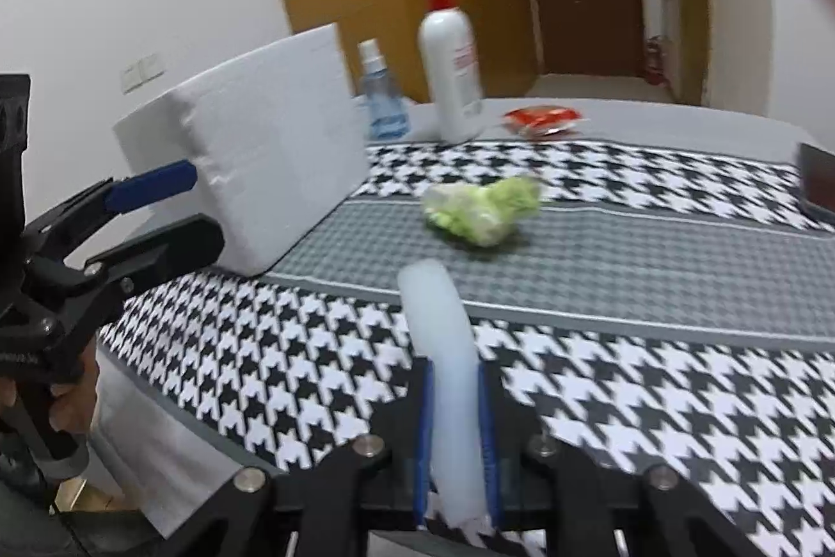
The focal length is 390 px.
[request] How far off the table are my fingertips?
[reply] 0.050 m
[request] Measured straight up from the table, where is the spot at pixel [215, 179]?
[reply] 0.088 m
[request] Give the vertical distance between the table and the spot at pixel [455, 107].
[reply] 0.041 m
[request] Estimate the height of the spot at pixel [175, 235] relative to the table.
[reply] 0.117 m
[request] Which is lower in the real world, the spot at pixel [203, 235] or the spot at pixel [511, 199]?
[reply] the spot at pixel [511, 199]
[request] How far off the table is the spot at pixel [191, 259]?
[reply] 0.107 m
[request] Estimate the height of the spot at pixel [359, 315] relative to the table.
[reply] 0.000 m
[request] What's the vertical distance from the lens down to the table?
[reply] 0.159 m
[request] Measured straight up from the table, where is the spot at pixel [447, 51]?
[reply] 0.103 m
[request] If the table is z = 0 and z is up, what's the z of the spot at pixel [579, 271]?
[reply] 0.000 m
